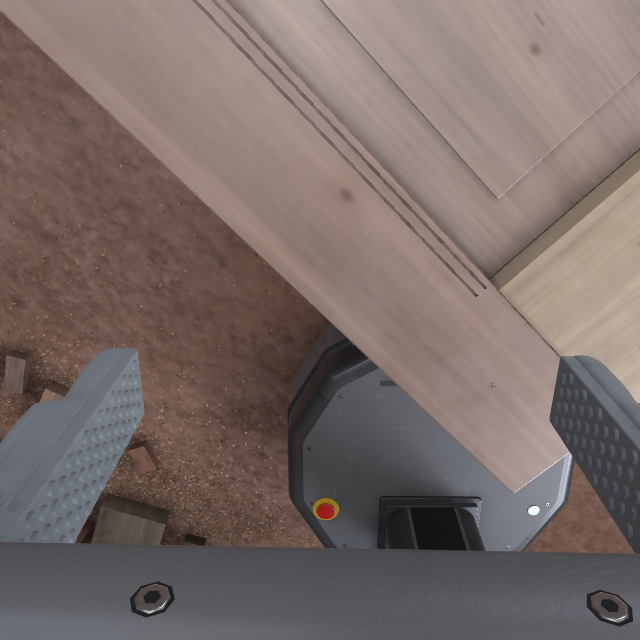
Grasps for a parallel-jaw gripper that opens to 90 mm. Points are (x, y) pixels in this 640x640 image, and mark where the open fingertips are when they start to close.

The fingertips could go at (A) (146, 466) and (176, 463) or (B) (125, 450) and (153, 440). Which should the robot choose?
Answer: B

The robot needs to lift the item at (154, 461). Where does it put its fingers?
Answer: [[126, 459], [163, 454]]

